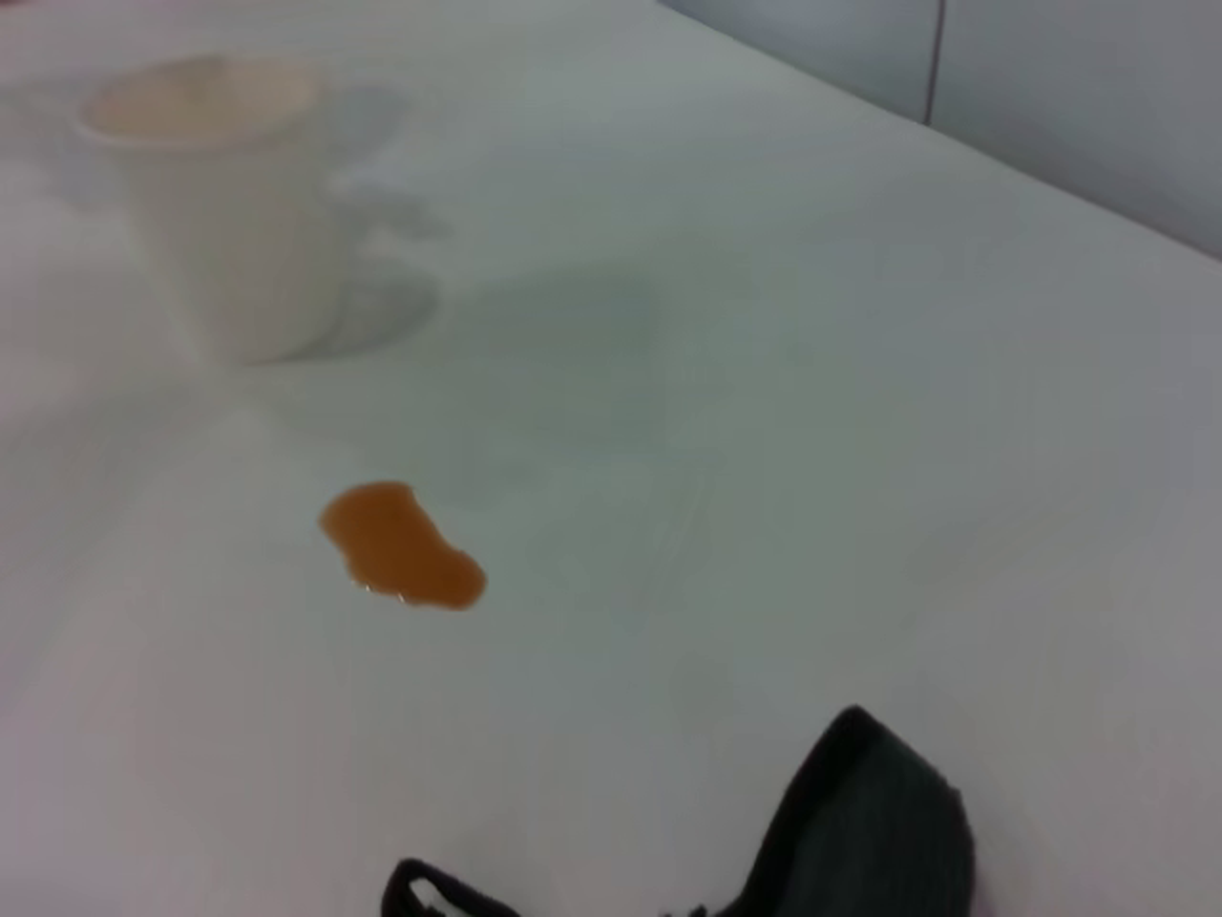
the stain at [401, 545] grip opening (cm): 2.7
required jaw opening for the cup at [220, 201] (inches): 2.5
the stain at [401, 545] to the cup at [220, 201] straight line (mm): 120
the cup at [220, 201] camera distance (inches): 13.6
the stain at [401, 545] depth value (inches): 12.5
